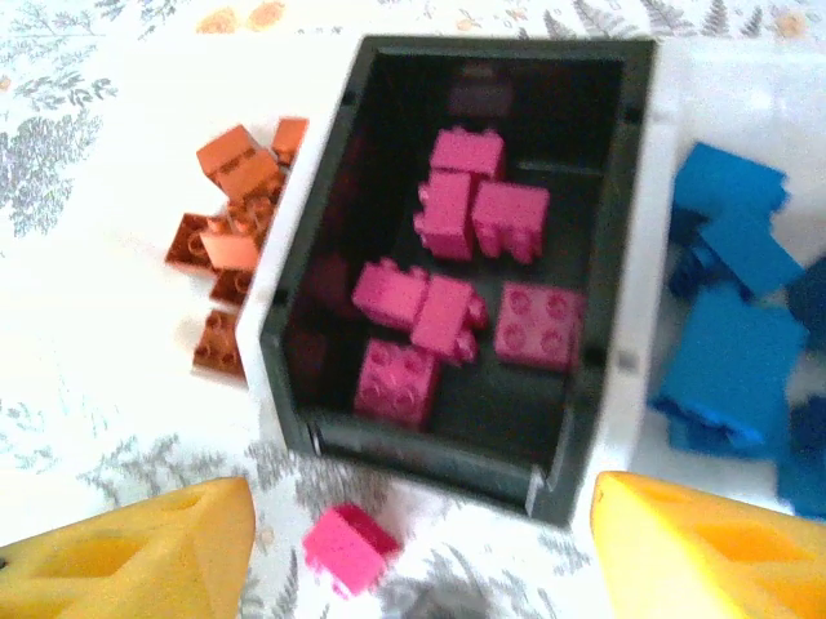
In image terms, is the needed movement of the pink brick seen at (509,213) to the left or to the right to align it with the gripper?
left
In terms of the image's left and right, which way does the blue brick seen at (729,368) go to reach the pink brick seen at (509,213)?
left
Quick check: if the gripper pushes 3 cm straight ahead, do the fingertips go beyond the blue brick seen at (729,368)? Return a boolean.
false
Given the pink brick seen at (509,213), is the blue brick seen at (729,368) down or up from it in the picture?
down
